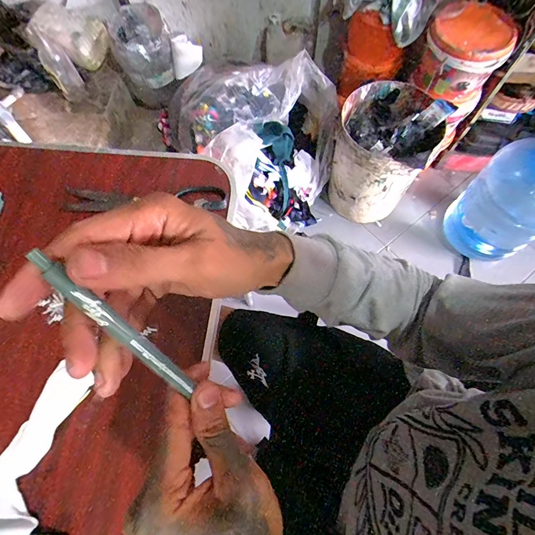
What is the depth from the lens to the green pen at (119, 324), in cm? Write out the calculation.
Opposite edges: (29, 253), (192, 394)
Actual span parallel to the image plane ≈ 11.9 cm
Apparent span = √((192 - 29)² + (394 - 253)²) = 216 px
Focal length ≈ 330 px
Depth = focal length · actual span / apparent span = 330 · 11.9 / 216 = 18.2 cm
